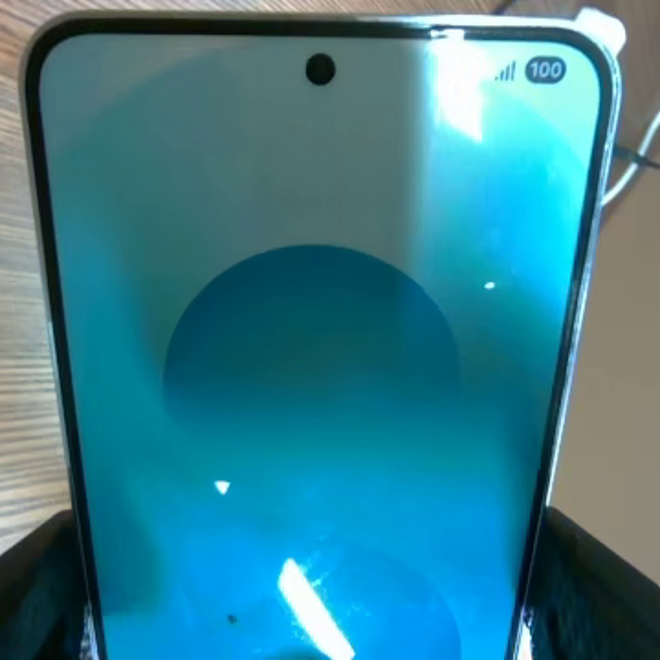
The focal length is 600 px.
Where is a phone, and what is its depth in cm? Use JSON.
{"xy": [319, 176], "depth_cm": 7.2}
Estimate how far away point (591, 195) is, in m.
0.073
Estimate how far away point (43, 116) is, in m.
0.070
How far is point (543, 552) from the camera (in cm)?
8.2
